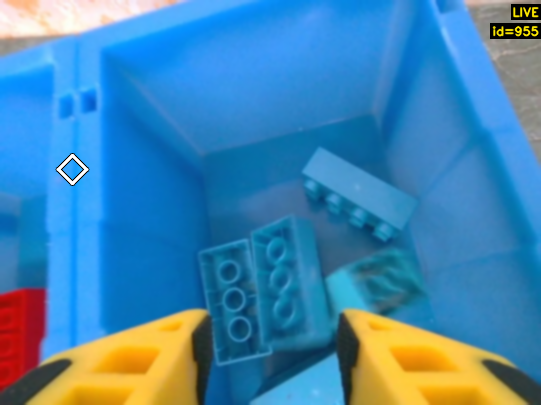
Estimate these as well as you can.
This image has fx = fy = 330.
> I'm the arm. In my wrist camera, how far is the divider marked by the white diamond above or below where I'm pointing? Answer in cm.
2.8 cm up
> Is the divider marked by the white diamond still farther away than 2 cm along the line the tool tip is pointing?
Yes
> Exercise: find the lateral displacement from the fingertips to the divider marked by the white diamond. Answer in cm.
7.7 cm to the left
